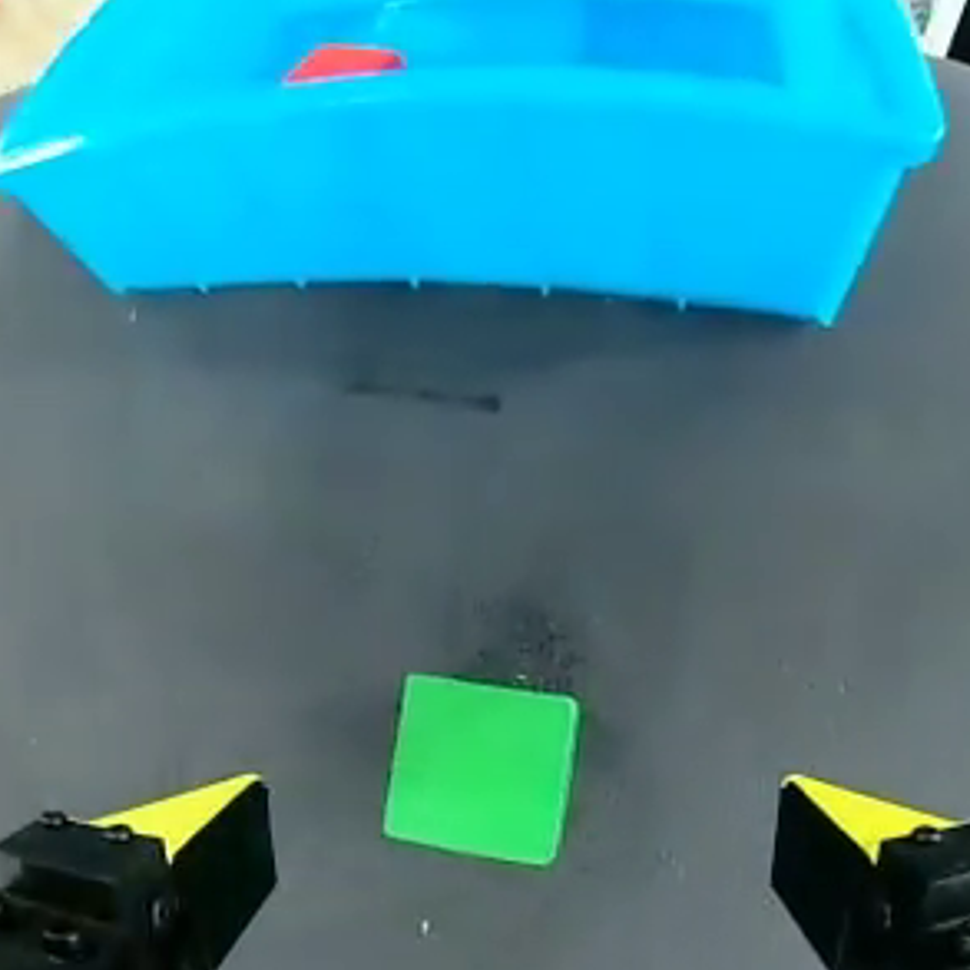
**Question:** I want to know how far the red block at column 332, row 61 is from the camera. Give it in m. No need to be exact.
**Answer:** Somewhere near 0.16m.

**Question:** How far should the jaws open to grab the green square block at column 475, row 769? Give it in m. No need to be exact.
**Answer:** It measures about 0.03m.

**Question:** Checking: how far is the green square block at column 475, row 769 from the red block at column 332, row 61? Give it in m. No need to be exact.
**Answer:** Close to 0.19m.

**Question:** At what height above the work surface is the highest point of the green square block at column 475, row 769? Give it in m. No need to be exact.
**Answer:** Its top is 0.03m up.

